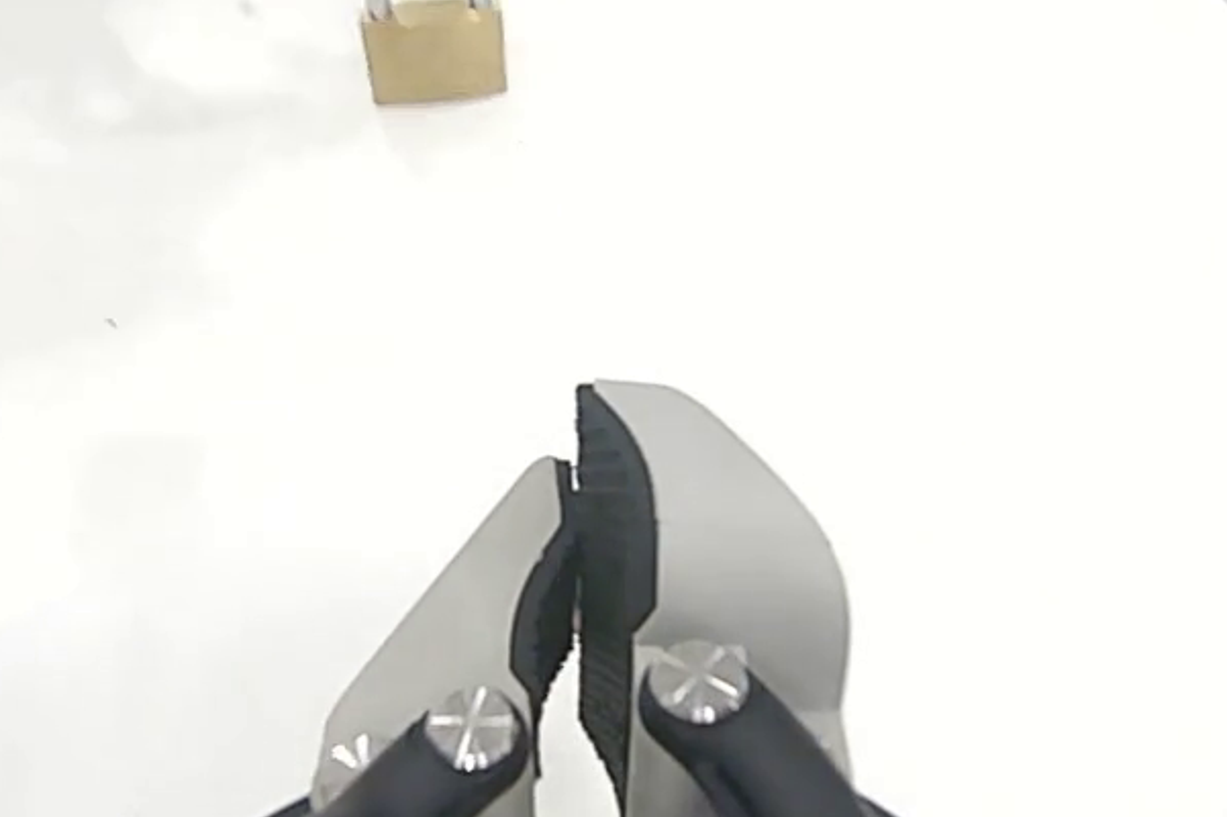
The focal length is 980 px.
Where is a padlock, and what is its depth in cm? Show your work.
Position in the image: (429, 45)
Edge pixels: (364, 8), (495, 0)
Apparent size = sqrt((495 - 364)^2 + (8 - 0)^2) = 131 px
Actual size ≈ 4.1 cm
Distance from the camera = focal length * actual size / apparent size = 980 * 4.1 / 131 = 30.7 cm
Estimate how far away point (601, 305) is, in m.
0.282
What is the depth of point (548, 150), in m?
0.315
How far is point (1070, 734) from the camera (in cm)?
21.8
